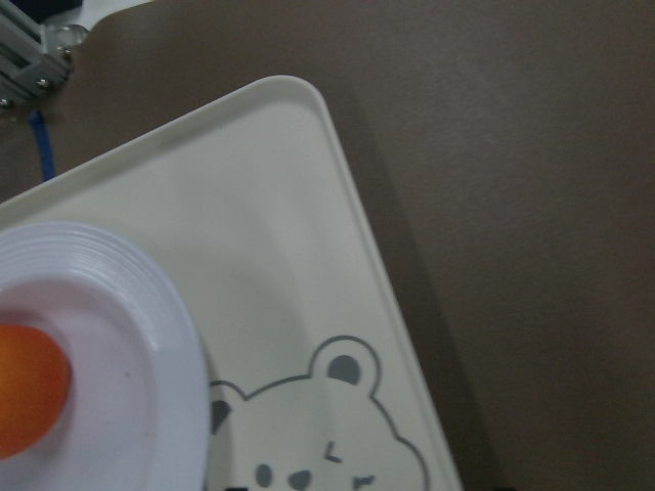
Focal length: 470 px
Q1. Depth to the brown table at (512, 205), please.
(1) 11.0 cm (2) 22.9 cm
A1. 2

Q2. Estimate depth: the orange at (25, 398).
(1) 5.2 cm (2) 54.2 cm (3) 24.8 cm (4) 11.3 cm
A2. 3

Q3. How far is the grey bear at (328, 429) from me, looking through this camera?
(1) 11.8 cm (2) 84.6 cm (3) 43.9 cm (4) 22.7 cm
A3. 4

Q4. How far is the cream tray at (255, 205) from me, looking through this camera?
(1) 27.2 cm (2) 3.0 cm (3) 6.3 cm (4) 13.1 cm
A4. 1

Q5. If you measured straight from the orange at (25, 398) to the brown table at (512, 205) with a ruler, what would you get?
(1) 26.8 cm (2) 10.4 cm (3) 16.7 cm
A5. 1

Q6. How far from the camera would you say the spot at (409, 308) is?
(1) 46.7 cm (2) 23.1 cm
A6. 2

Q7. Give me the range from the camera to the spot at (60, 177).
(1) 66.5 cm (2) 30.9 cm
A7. 2

